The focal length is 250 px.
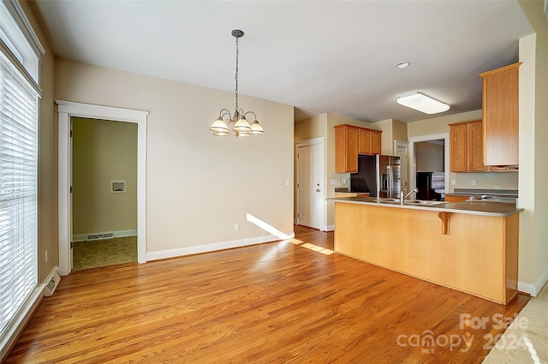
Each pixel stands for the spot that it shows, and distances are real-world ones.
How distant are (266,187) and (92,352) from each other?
331 cm

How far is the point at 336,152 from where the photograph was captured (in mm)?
5746

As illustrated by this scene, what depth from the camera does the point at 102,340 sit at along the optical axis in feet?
6.14

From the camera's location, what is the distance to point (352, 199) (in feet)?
12.5

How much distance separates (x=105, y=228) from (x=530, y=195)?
6464 millimetres

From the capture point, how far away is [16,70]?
74.4 inches

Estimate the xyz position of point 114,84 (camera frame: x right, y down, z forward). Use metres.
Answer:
(-2.14, -1.31, 3.37)

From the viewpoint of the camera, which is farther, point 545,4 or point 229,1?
point 545,4

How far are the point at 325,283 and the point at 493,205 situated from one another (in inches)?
83.8

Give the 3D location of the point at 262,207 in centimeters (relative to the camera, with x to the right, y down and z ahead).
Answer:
(-21, 47, 462)

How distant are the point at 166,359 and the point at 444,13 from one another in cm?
351

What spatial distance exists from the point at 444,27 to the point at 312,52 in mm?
1302

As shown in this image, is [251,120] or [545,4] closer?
[545,4]

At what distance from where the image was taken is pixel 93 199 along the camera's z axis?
4.87 metres

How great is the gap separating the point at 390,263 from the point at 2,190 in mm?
3872

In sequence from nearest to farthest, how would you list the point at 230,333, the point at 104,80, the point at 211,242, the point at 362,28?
1. the point at 230,333
2. the point at 362,28
3. the point at 104,80
4. the point at 211,242

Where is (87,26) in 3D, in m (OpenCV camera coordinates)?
(-1.81, -1.51, 2.45)

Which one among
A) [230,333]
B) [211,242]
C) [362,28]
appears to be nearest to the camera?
[230,333]

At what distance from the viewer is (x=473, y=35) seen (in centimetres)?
256

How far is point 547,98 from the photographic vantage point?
9.27 feet

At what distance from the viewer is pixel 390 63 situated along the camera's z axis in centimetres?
318

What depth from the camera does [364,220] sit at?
3582mm

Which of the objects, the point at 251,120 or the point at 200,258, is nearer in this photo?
the point at 200,258
